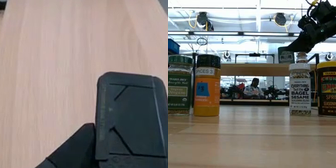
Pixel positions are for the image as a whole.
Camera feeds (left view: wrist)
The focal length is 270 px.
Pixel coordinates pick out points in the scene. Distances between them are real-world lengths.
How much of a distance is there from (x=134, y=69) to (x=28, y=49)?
0.357ft

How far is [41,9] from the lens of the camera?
0.342 m

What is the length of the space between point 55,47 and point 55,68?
0.108 feet

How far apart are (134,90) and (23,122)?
0.121m

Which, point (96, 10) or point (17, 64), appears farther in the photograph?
point (96, 10)

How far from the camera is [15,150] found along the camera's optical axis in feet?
0.636

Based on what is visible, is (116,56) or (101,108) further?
(116,56)

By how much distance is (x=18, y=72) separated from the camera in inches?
10.04

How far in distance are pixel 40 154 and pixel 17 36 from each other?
152 millimetres

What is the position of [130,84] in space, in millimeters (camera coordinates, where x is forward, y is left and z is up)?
(119, -21, 0)

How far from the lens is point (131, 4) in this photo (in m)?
0.354

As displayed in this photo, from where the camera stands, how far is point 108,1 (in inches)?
14.11

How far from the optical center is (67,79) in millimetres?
247

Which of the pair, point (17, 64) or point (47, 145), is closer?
point (47, 145)

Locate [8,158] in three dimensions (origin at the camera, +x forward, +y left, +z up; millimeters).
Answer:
(190, 52, -51)

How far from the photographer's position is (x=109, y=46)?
0.284m

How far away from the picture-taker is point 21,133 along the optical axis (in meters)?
0.205
